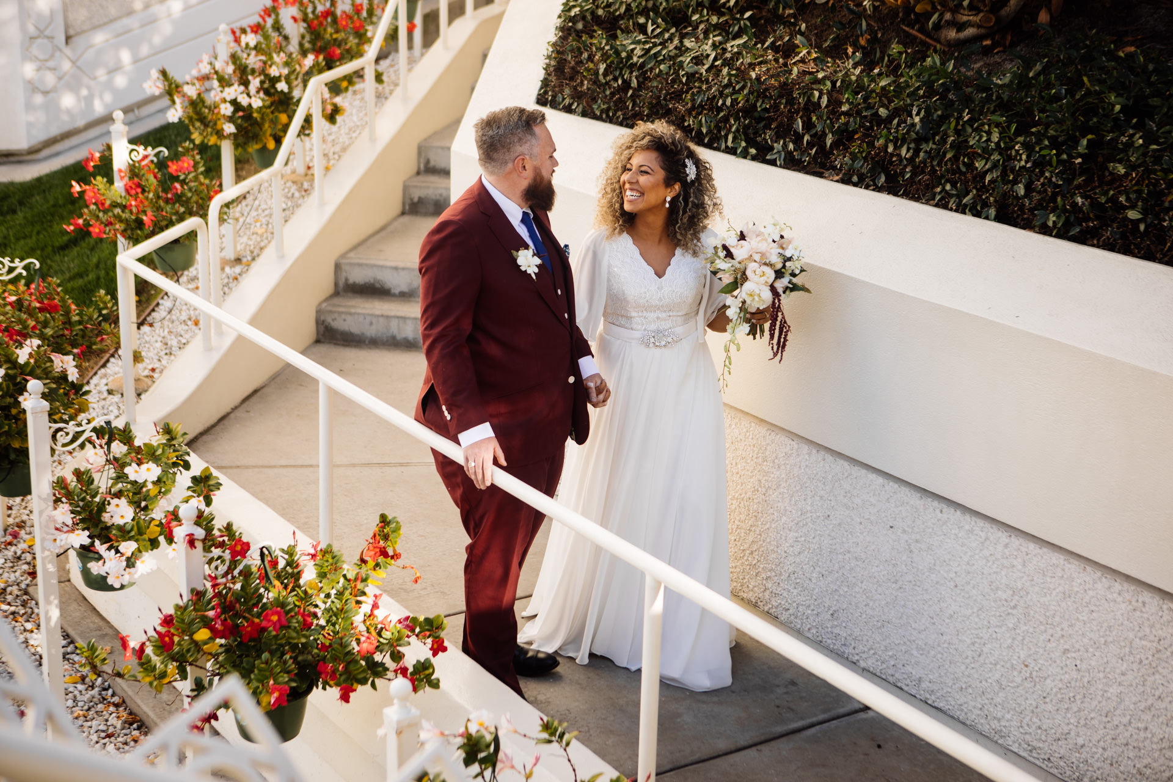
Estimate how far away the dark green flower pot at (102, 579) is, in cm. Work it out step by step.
Edges: (75, 550), (120, 590)
Physical size ≈ 20.5 cm
Size in pixels = √((120 - 75)² + (590 - 550)²) = 60 px
Focal length ≈ 1000 px
Distance from the camera = focal length · physical size / size in pixels = 1000 · 20.5 / 60 = 341.7 cm
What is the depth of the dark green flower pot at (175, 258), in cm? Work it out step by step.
Edges: (152, 252), (196, 252)
Physical size ≈ 23.0 cm
Size in pixels = 196 - 152 = 44 px
Distance from the camera = focal length · physical size / size in pixels = 1000 · 23.0 / 44 = 522.7 cm
